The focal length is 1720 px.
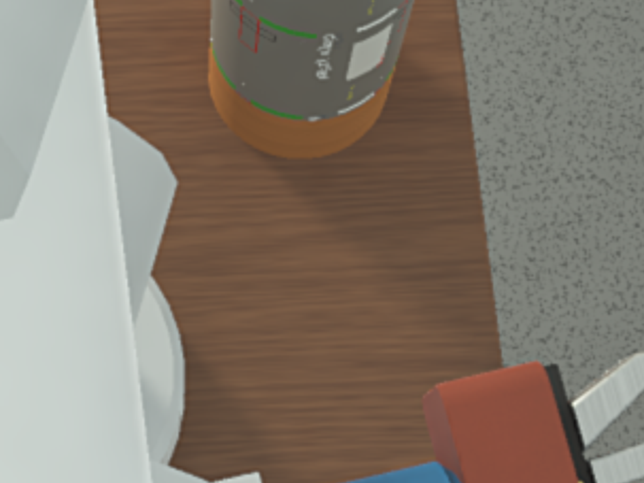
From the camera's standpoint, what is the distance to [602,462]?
414 mm

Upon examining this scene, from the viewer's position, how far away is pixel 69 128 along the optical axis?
0.306 meters

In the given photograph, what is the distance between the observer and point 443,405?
0.406 metres

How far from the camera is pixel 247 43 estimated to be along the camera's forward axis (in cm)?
63.7

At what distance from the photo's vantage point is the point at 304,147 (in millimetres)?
708

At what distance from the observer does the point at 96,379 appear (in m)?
0.335

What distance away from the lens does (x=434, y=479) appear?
1.332 feet
